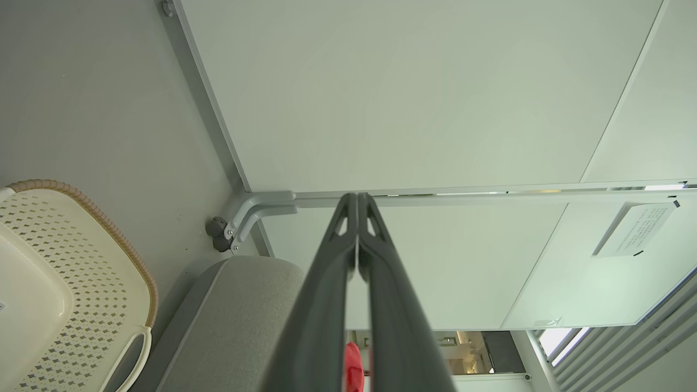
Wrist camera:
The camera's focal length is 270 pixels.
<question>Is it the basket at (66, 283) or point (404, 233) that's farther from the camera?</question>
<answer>Point (404, 233) sits farther back.</answer>
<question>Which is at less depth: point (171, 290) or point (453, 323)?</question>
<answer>Pretty sure it's point (171, 290).</answer>
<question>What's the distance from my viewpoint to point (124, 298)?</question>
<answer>Point (124, 298) sits about 42.8cm away.</answer>
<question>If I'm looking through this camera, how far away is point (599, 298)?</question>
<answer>The depth is 128.0cm.</answer>
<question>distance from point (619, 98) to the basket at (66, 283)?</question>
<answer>About 129.9cm.</answer>
